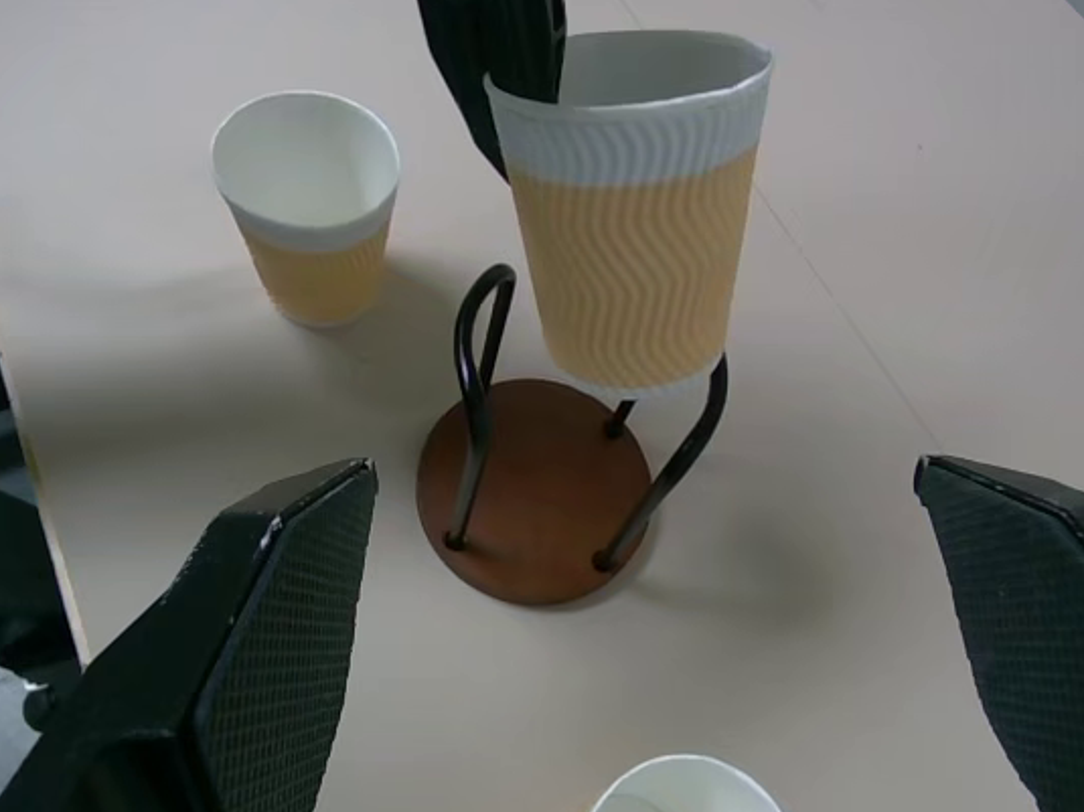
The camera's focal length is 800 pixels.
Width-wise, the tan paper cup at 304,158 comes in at 6.1 cm.
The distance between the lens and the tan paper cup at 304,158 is 34.6 cm.
